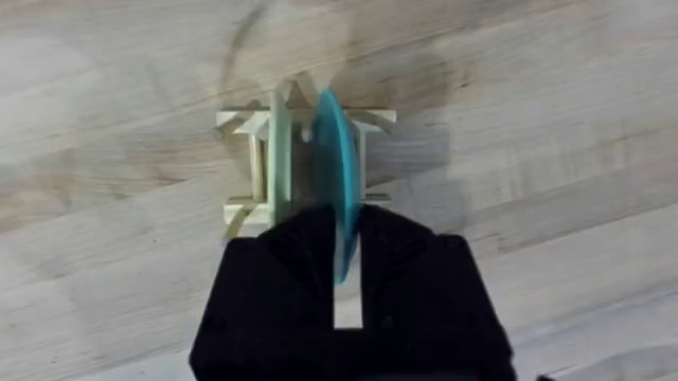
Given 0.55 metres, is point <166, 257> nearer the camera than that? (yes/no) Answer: yes
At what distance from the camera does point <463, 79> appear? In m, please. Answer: approximately 0.290 metres
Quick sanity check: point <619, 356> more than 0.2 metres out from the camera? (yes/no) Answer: yes
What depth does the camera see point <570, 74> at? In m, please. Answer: approximately 0.296 metres
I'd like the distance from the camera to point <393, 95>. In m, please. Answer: approximately 0.288 metres
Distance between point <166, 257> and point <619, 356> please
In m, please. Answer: approximately 0.422 metres
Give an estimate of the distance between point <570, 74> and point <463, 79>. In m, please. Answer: approximately 0.084 metres
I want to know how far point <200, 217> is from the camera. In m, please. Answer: approximately 0.300 metres
